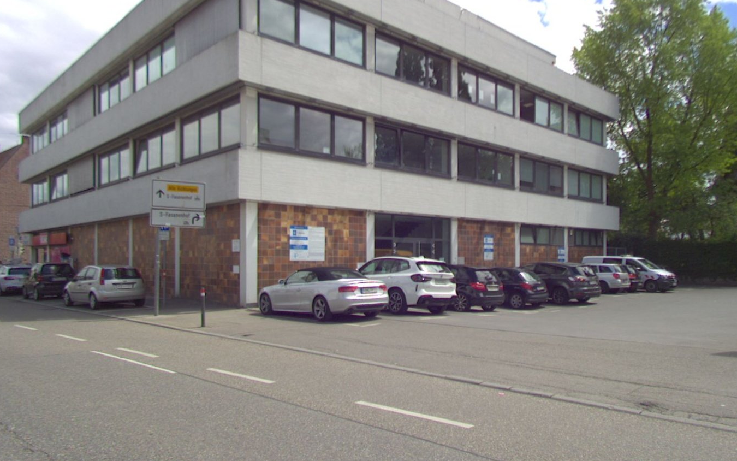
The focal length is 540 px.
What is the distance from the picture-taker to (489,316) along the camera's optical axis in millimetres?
15968

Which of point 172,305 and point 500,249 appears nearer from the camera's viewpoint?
point 172,305

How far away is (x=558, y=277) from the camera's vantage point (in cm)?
2116

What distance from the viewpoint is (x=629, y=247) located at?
38005mm

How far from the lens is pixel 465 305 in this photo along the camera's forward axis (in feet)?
57.4

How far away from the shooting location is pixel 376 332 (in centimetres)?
1170

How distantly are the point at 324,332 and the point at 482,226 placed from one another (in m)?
16.2

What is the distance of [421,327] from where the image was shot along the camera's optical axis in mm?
12419

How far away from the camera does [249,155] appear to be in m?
17.5

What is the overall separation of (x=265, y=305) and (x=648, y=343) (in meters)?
10.3

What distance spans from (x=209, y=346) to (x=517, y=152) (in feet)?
71.9

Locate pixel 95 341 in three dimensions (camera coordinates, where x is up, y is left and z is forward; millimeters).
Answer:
(-2184, 5483, 11210)

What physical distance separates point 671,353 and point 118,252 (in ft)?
82.2

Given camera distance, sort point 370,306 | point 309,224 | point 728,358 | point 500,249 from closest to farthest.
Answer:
point 728,358 < point 370,306 < point 309,224 < point 500,249

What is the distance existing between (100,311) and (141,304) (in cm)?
129

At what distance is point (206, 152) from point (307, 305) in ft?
36.7

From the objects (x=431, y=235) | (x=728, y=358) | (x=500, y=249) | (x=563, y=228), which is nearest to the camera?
(x=728, y=358)

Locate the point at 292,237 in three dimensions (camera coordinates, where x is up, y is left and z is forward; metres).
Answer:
(-0.26, 2.62, 19.16)

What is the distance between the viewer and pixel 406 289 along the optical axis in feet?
49.6

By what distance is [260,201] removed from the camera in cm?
1770

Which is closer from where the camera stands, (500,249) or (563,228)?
(500,249)

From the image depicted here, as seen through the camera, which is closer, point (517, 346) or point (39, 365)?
point (39, 365)

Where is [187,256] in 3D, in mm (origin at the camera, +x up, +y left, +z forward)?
(-962, 6871, 21122)
